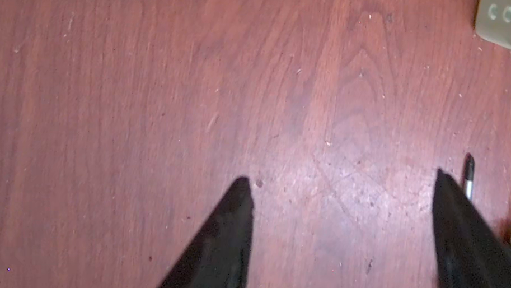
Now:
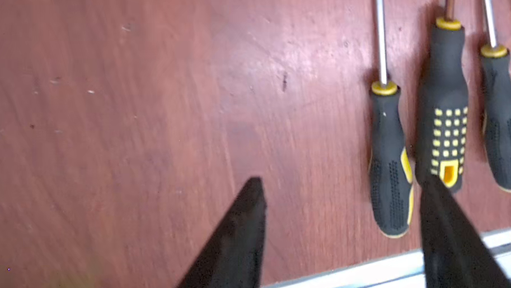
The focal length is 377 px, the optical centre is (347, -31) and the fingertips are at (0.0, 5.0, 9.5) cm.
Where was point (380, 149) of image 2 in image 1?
out of view
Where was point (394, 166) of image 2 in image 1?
out of view
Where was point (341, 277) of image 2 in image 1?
out of view
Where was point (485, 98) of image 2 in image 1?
out of view
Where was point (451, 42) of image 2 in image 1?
out of view
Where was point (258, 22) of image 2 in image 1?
[362, 203]
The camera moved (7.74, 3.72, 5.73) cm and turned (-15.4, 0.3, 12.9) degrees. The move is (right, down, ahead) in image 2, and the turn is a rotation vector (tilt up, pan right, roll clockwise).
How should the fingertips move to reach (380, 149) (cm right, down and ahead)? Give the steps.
Same point in image 1: out of view, so can't triangulate
Depth by eye ~ 21.2 cm
Right of the camera ~ 1.8 cm
Down from the camera ~ 9.4 cm
From the fingertips = (right, down, depth) - fingertips = (1.8, 9.4, 21.2) - (0.0, 5.0, 9.5) = (1.8, 4.4, 11.7) cm
Between the fingers? no
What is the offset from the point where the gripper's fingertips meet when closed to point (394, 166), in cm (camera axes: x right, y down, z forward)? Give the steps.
Same point in image 1: out of view, so can't triangulate
Depth by eye ~ 21.2 cm
Right of the camera ~ 2.7 cm
Down from the camera ~ 10.3 cm
From the fingertips = (right, down, depth) - fingertips = (2.7, 10.3, 21.2) - (0.0, 5.0, 9.5) = (2.7, 5.3, 11.7) cm
Between the fingers? no
